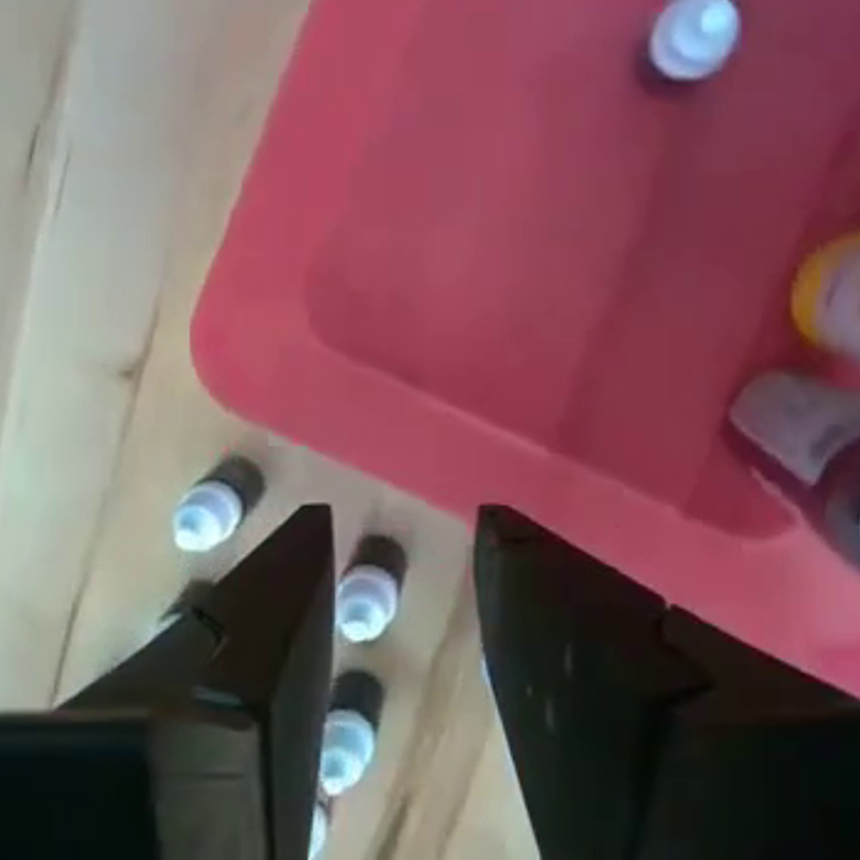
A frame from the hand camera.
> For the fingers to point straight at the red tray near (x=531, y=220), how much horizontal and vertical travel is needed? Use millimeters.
right: 44 millimetres, then up: 26 millimetres
